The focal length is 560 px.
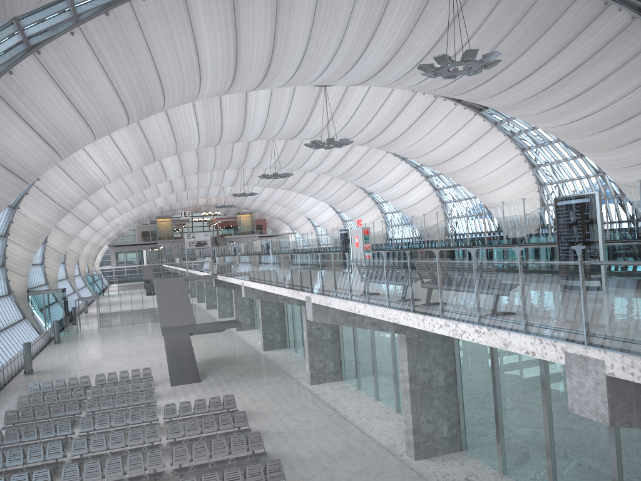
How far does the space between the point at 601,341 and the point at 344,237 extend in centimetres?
1656

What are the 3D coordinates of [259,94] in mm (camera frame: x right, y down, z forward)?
(-4904, -11695, 44607)

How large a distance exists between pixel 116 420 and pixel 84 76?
50.6 feet

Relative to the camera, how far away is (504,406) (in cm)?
1435

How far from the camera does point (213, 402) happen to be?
20663 millimetres

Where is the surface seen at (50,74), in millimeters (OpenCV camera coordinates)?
(-11793, -7229, 24237)

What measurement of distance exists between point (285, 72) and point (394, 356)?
63.3ft

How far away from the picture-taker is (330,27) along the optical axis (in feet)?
95.9

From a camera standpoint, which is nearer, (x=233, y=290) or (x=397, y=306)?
(x=397, y=306)

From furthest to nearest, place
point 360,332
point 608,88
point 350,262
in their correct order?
1. point 608,88
2. point 360,332
3. point 350,262

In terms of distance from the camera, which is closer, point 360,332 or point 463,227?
point 463,227

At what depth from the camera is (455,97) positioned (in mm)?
41417

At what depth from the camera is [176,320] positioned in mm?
27159

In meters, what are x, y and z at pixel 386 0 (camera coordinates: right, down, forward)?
(3.39, -12.30, 28.51)

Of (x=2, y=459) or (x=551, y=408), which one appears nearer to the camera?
(x=551, y=408)

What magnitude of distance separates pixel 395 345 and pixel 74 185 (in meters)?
33.3

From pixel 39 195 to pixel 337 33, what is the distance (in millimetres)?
26444

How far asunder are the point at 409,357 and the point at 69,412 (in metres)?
13.8

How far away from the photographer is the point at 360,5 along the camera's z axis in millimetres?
28353

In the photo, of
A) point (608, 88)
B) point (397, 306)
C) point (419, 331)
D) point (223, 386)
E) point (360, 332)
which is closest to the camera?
point (397, 306)

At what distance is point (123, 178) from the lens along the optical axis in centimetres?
6099

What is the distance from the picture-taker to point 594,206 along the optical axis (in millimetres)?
10105

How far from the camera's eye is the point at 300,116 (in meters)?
48.7
